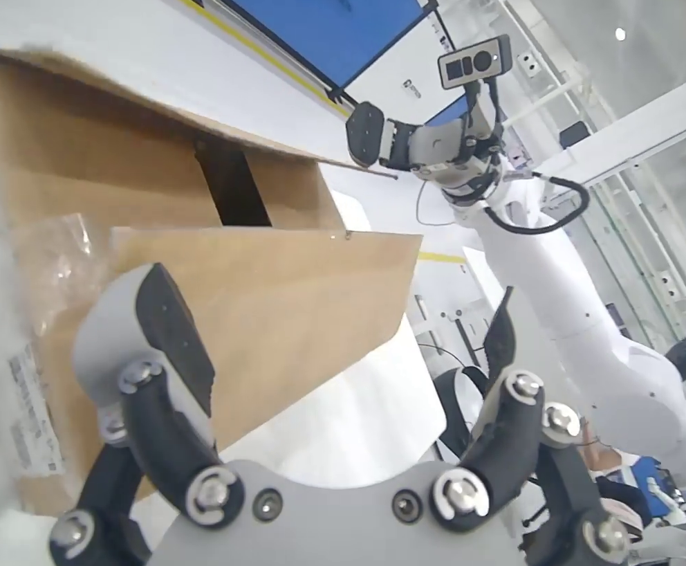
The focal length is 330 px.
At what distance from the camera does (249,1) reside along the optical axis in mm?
2084

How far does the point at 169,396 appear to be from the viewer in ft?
0.248

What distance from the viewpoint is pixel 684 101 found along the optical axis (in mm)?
4628

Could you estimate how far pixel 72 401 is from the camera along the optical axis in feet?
0.454

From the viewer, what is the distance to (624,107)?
526.8cm

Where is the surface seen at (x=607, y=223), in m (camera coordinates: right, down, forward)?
(4.910, -1.092, 5.994)

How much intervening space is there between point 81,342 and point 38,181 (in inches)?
5.18

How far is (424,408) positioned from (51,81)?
742 millimetres

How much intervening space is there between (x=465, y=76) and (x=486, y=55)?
26mm

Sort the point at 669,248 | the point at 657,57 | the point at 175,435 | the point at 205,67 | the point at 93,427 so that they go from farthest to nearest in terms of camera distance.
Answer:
the point at 669,248 > the point at 657,57 > the point at 205,67 > the point at 93,427 > the point at 175,435

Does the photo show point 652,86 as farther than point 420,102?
Yes

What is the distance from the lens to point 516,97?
554.1cm

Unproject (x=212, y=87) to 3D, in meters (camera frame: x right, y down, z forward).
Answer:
(-0.704, -1.055, 1.703)

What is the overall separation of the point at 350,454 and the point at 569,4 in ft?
25.701

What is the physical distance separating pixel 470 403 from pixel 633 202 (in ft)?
21.036

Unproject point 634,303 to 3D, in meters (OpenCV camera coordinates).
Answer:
(5.106, 0.368, 5.643)

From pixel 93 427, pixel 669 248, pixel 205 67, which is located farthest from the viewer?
pixel 669 248

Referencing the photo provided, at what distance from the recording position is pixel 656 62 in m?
4.703

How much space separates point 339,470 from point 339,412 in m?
0.080

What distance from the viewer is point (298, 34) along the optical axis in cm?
243.6

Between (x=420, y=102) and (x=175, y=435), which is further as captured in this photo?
(x=420, y=102)

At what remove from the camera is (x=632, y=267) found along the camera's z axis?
572.1 cm
